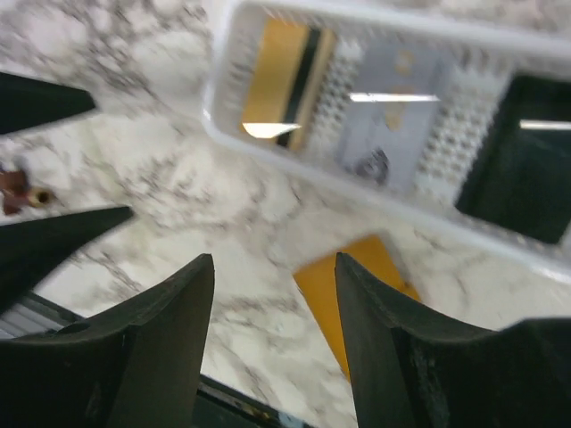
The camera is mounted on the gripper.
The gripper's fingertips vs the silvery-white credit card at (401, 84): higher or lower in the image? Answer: lower
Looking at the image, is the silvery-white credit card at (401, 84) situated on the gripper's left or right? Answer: right
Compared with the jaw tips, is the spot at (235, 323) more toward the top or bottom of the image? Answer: bottom
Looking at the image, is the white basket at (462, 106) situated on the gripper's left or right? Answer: right
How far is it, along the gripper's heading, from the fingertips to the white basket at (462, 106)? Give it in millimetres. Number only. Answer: 112
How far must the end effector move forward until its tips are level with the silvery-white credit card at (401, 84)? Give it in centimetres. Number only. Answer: 12.0
